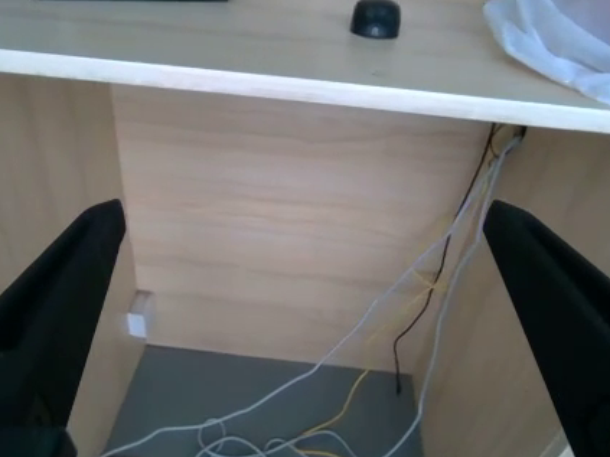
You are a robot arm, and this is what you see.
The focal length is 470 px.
The distance between the camera and the point at (x=263, y=234) comes out to 100.3 cm.
Of the pair the point at (x=548, y=202) and the point at (x=354, y=394), the one farther out is the point at (x=354, y=394).
The vector from the point at (x=548, y=202) to the point at (x=290, y=196) has a length of 45.9 cm.
The point at (x=129, y=163) and the point at (x=354, y=394) sit about 77.3 cm from each other.
In this image, the depth of the point at (x=454, y=20) is roughly 57.1 cm.
The camera is separated from the point at (x=129, y=163) by 90.9 cm.
